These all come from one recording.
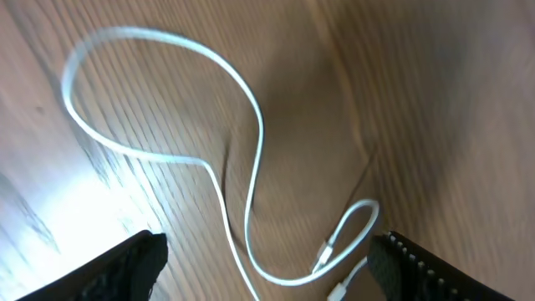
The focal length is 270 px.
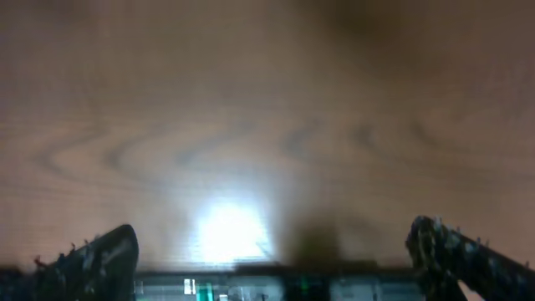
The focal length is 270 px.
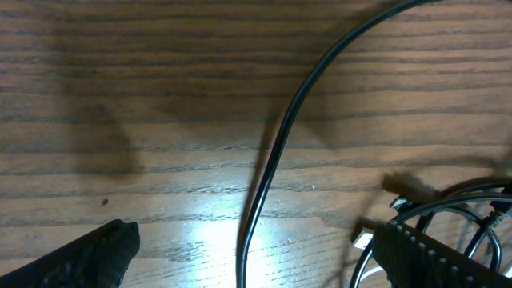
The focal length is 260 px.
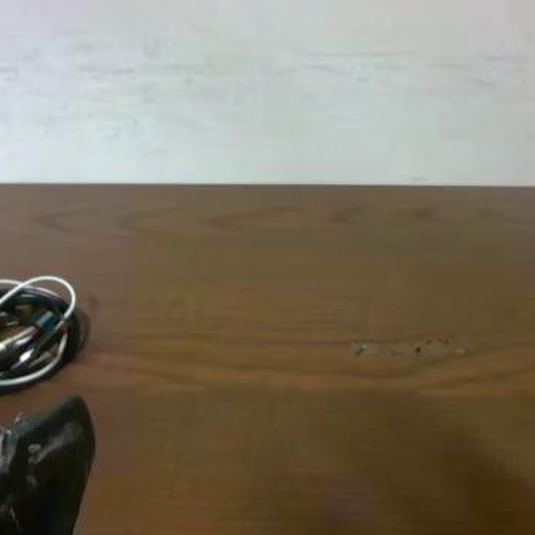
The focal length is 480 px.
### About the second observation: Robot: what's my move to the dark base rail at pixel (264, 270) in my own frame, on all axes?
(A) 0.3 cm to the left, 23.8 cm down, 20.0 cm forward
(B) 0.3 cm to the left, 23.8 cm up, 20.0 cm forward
(A) 0.3 cm to the left, 23.8 cm down, 20.0 cm forward

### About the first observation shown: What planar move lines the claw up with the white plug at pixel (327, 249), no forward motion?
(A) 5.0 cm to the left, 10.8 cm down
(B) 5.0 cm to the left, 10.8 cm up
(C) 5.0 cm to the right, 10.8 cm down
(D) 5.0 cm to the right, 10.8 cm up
(C) 5.0 cm to the right, 10.8 cm down

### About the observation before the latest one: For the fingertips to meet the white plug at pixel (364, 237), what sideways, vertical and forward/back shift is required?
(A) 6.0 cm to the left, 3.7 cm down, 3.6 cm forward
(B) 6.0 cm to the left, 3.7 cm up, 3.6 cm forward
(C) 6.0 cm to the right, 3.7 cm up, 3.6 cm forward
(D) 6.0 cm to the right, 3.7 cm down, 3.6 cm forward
(D) 6.0 cm to the right, 3.7 cm down, 3.6 cm forward

